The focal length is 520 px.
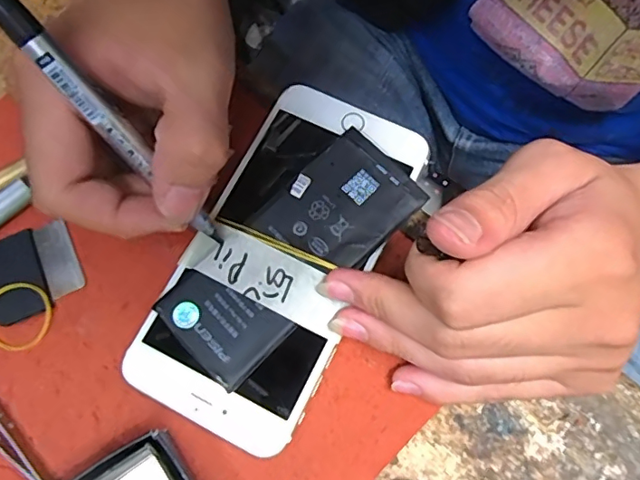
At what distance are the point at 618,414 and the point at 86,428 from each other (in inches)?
8.58

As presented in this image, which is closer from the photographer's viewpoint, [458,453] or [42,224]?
[458,453]

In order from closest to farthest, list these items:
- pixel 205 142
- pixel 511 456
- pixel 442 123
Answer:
1. pixel 205 142
2. pixel 511 456
3. pixel 442 123

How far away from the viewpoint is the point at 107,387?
217 mm

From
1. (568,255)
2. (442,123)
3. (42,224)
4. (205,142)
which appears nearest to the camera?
(568,255)

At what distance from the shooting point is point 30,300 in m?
0.227

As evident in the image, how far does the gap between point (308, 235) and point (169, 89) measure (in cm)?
8.0

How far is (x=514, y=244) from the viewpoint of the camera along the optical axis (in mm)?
163

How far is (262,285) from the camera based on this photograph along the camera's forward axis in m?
0.217

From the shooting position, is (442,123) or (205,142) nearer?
(205,142)

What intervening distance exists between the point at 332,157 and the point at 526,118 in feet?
0.677

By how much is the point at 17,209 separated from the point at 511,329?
0.719 feet

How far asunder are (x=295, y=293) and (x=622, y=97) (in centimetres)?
21.8

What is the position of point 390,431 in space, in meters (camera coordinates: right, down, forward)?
(0.029, 0.077, 0.208)

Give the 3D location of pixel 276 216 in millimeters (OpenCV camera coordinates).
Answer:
(-19, -10, 226)

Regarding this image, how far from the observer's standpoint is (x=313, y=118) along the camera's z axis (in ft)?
0.808

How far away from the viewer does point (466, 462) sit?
207 millimetres

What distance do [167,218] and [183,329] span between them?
4.8cm

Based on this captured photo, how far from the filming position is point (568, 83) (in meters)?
0.302

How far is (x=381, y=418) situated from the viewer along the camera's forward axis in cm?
20.9

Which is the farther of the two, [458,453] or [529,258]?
[458,453]

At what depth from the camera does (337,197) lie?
227 mm

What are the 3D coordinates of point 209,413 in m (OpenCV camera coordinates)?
(-0.044, 0.069, 0.205)
